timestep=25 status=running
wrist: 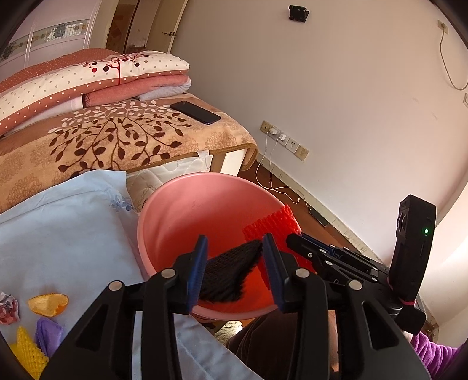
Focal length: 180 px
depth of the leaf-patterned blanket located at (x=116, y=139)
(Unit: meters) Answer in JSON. {"answer_m": 0.316}
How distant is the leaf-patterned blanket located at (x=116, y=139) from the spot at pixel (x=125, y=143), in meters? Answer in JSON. {"answer_m": 0.027}
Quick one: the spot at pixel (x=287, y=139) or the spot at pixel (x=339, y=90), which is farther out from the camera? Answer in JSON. {"answer": "spot at pixel (x=287, y=139)"}
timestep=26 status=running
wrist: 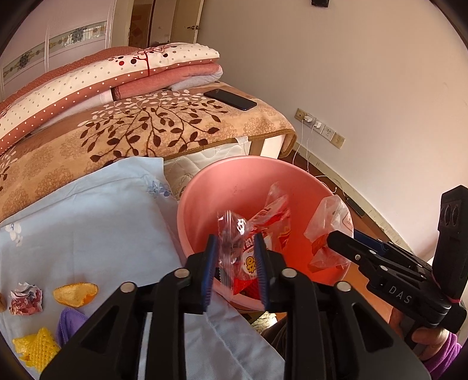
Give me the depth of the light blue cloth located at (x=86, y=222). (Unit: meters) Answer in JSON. {"answer_m": 0.184}
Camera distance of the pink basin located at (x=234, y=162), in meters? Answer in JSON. {"answer_m": 0.273}
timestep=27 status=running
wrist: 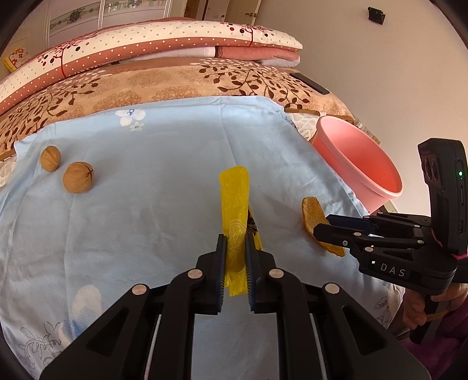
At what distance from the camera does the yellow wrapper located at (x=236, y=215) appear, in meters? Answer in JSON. {"answer_m": 0.121}
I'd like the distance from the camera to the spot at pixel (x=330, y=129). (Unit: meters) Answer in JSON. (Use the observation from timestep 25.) {"answer_m": 1.031}
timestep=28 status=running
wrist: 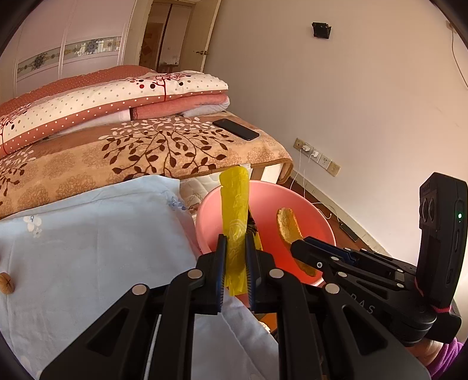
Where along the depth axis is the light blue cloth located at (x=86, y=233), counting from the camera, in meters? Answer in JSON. {"answer_m": 0.205}
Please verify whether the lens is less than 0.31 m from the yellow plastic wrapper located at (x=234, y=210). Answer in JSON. {"answer": true}
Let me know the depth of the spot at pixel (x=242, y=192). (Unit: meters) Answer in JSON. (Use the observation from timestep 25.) {"answer_m": 0.315}
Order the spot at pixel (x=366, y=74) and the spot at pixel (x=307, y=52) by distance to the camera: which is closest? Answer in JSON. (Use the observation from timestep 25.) {"answer": "spot at pixel (x=366, y=74)"}
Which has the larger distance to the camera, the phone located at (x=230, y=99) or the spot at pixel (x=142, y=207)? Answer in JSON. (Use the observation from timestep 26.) {"answer": "phone located at (x=230, y=99)"}
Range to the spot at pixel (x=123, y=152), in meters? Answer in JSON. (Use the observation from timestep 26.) {"answer_m": 0.293}
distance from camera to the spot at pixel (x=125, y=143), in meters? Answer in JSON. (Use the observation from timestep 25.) {"answer_m": 0.323}
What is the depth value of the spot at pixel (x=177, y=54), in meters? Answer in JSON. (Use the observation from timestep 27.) {"answer_m": 0.437}
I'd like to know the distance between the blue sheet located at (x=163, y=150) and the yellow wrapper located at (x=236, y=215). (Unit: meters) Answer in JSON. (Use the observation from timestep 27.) {"answer_m": 0.145}
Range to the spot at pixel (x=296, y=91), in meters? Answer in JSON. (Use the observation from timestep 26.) {"answer_m": 1.177}
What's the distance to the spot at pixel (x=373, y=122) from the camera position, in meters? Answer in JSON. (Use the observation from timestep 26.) {"answer_m": 0.825}
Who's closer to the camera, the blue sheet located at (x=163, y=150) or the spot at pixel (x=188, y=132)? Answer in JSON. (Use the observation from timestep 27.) {"answer": "blue sheet located at (x=163, y=150)"}
